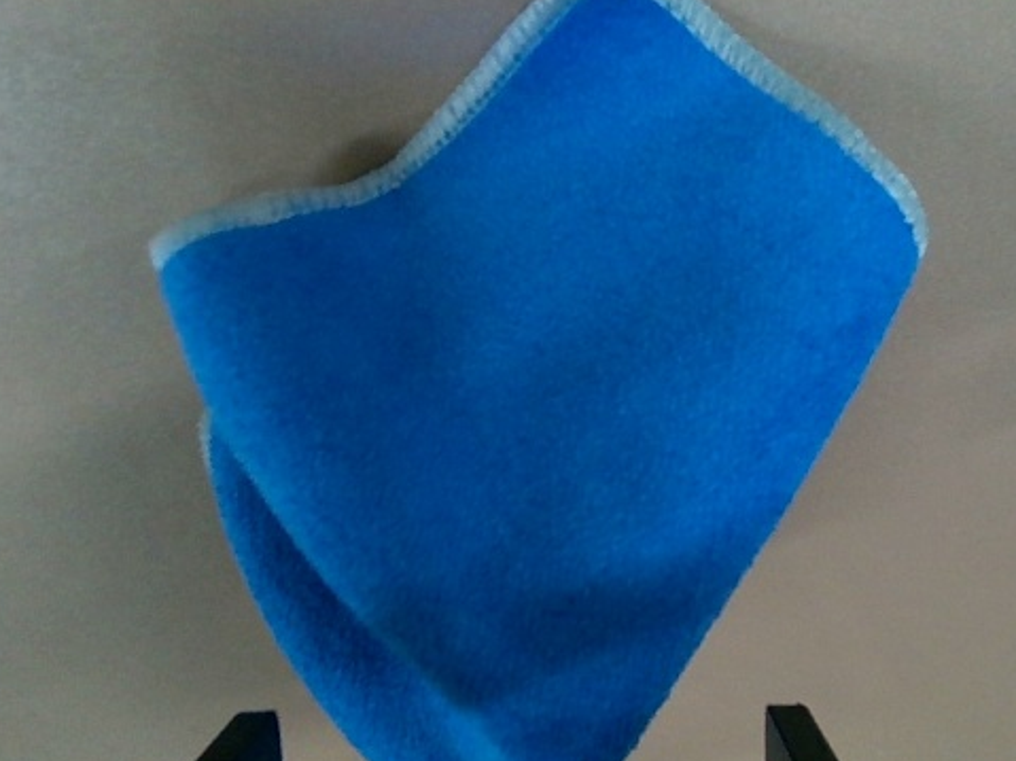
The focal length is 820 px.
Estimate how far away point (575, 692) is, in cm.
14.1
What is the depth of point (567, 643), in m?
0.142
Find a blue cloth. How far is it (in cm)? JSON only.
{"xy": [527, 376], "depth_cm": 15.3}
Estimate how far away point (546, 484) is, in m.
0.148
